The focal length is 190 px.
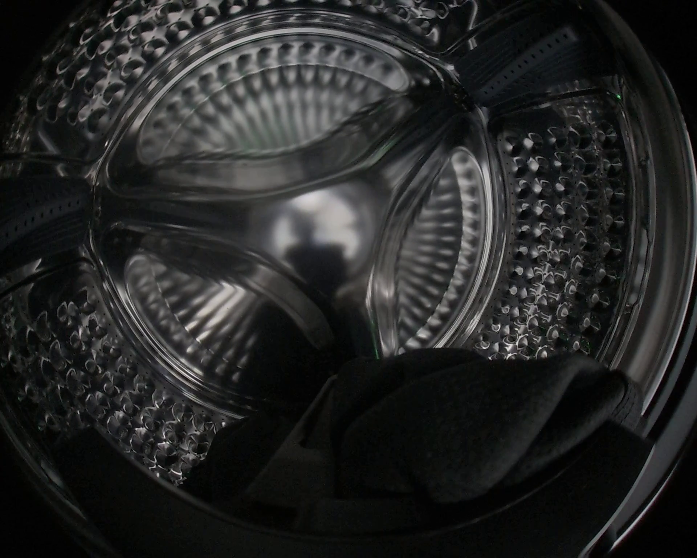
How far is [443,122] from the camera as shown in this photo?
0.158 m

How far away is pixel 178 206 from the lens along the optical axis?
11.9 cm

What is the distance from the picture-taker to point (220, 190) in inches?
4.96

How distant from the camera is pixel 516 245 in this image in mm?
204

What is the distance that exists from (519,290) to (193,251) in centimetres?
37.3

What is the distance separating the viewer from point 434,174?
0.559ft

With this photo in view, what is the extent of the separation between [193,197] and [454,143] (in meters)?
0.273

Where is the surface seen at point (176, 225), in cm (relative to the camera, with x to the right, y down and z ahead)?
(-14.6, -4.6, 12.4)

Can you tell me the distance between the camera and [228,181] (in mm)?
126

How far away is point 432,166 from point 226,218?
20.0 cm

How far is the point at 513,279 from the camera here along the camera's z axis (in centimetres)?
20.9

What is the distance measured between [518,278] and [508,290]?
0.071 feet

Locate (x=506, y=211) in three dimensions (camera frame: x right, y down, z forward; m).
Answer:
(0.220, -0.093, 0.204)

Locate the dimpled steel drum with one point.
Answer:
[558, 219]

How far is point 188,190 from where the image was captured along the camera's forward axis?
11.9 cm
